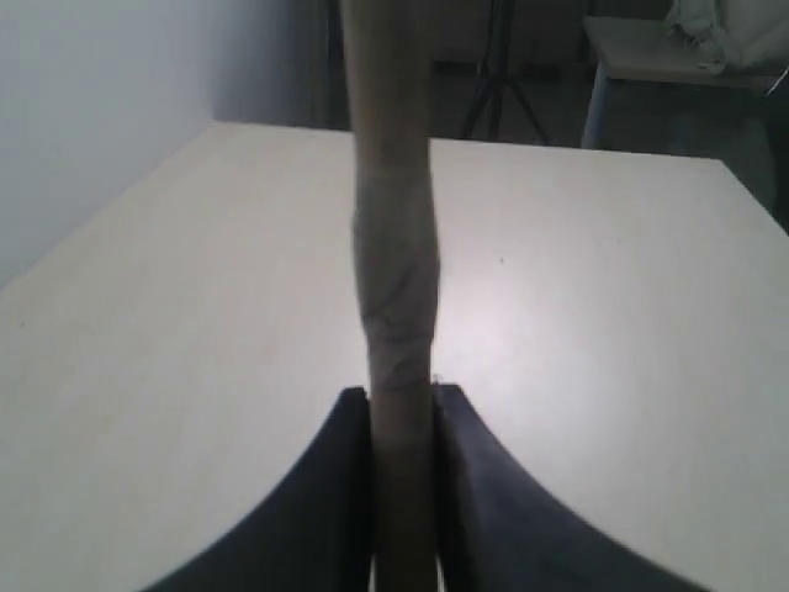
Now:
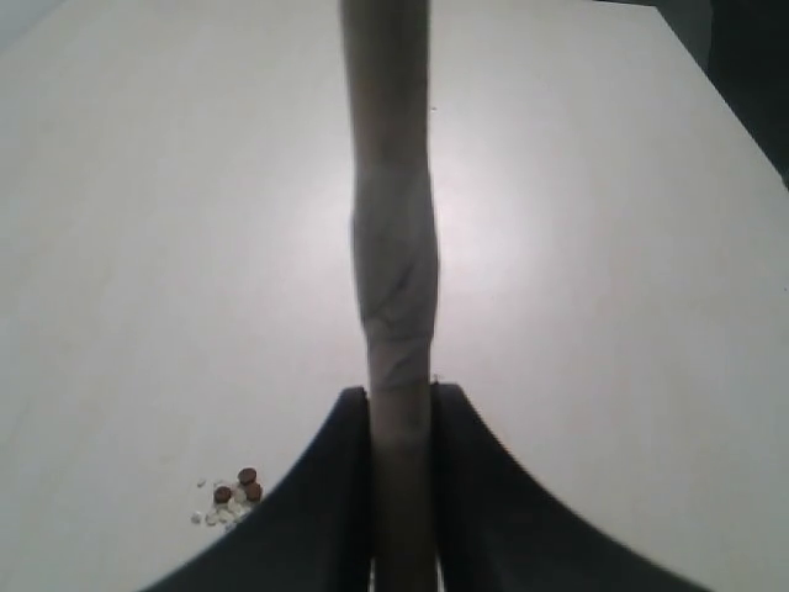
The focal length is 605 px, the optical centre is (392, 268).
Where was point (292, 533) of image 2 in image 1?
on the gripper
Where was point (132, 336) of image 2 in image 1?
[196, 503]
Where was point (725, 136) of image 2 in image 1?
out of view
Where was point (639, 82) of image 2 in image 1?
[710, 233]
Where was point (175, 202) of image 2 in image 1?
[248, 356]
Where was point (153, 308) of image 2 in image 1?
[219, 472]
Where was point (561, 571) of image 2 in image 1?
on the gripper
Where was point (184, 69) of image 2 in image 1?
[263, 223]
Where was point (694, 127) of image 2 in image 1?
[776, 281]
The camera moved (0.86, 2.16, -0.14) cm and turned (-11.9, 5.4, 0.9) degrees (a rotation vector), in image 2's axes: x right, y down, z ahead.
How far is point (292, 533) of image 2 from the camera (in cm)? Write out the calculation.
Same point in image 1: it moves with the camera, so can't triangulate
Depth by eye: about 7.0 cm
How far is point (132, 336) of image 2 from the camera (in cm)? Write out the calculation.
Same point in image 1: (196, 503)
Lens distortion: small
Without the rotation = (196, 503) rotated by (11.9, -5.4, -0.9) degrees = (147, 376)
Shift in y = 376 - 336 = 40 px
Pixels from centre = 376 - 268 = 108 px
Depth = (focal length * move down - pixels from centre * move ahead) / shift = (605 * 2.16 - 108 * (-0.14)) / 40 = (1306.8 - (-15.12)) / 40 = 1321.92 / 40 = 33.0 cm
